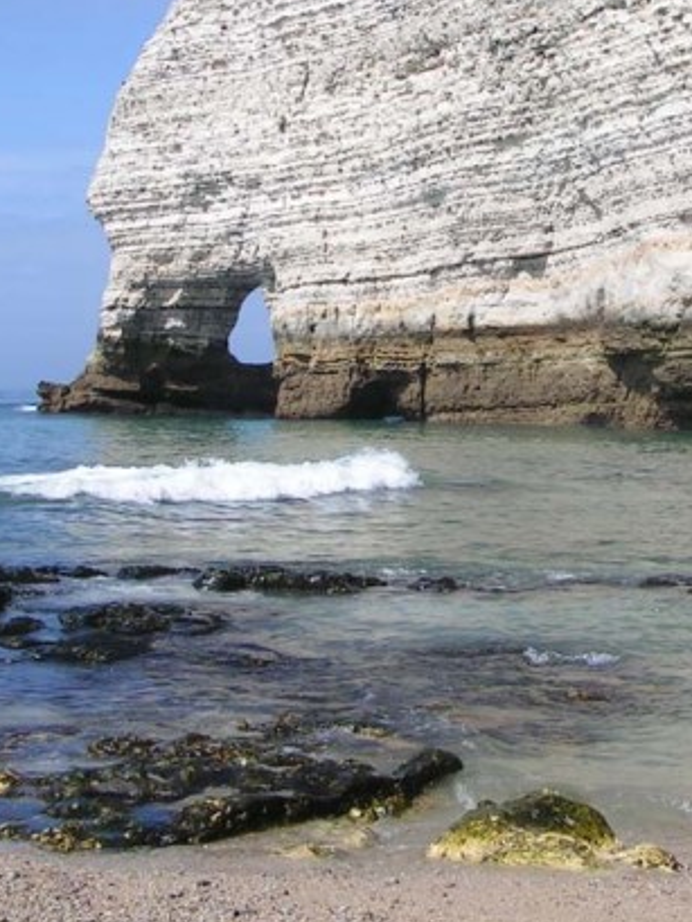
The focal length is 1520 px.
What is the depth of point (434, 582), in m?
10.559
